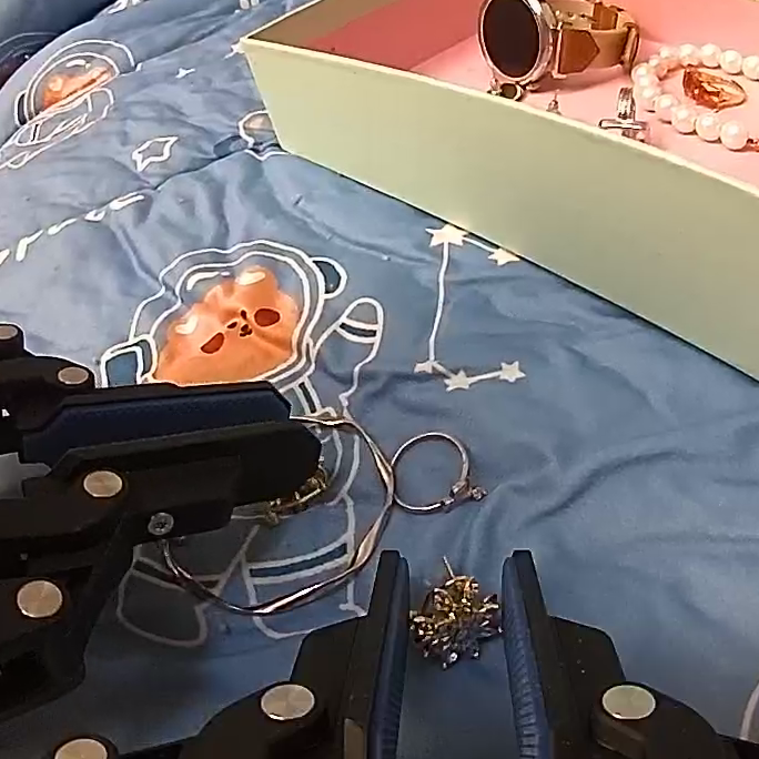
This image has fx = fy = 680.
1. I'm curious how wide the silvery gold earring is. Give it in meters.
Close to 0.014 m.
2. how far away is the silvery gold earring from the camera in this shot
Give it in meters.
Roughly 0.125 m from the viewpoint.
